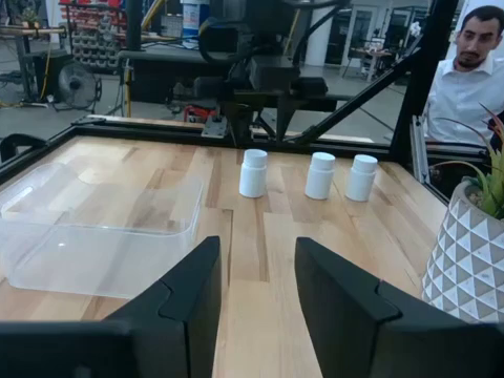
### Using the faceted white pot at pixel 492,276 as the anchor, which vertical direction in the image is the bottle at pixel 322,166? Answer up or down.
Up.

### To bring the bottle at pixel 322,166 to the faceted white pot at pixel 492,276, is the motion to the right or to the left in the image?
Right.

### i need to know: does the bottle at pixel 322,166 go farther from the camera or closer to the camera when it's moved to the faceted white pot at pixel 492,276?
Closer.

